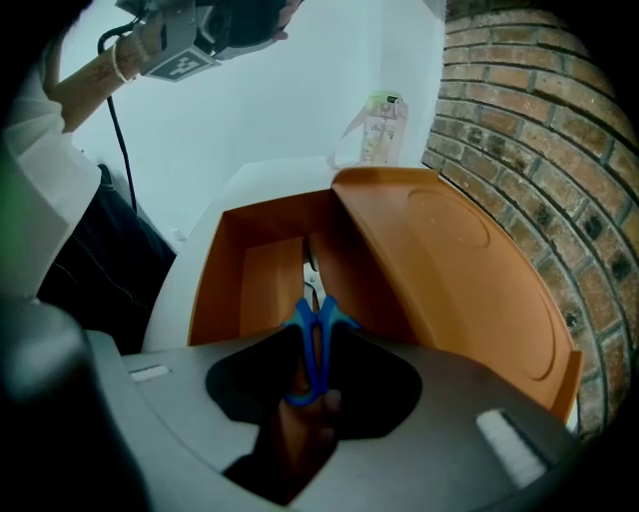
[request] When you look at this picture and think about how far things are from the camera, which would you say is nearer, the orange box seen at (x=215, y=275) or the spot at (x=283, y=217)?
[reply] The orange box seen at (x=215, y=275)
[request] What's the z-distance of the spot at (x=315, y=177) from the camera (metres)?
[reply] Approximately 0.311 metres
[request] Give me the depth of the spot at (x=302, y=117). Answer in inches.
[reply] Approximately 13.5 inches
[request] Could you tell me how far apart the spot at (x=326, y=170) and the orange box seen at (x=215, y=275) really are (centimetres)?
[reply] Approximately 34.1 centimetres
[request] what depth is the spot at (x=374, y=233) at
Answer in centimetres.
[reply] Approximately 9.3 centimetres
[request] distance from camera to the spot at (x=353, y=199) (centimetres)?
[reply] Approximately 12.0 centimetres
